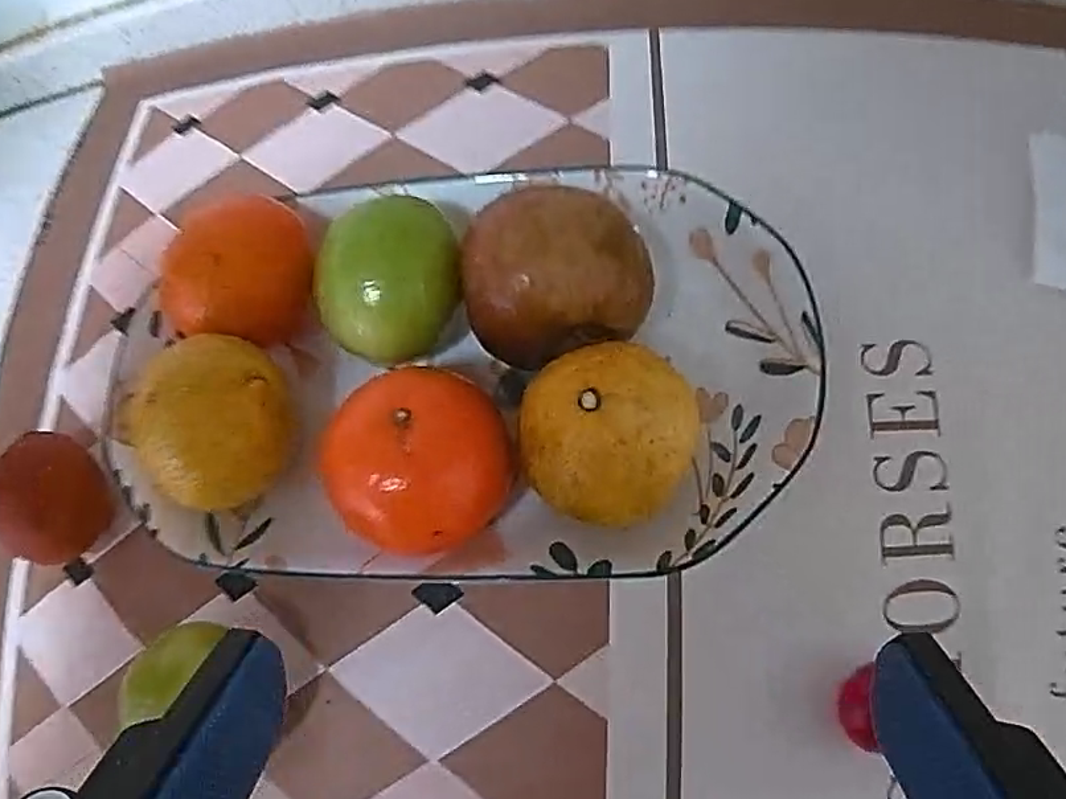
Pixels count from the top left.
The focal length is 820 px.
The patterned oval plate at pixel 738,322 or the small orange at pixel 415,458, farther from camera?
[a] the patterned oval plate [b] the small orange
[a] the patterned oval plate
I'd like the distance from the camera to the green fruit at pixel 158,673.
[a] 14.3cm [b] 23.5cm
[b] 23.5cm
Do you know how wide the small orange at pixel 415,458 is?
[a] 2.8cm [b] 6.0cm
[b] 6.0cm
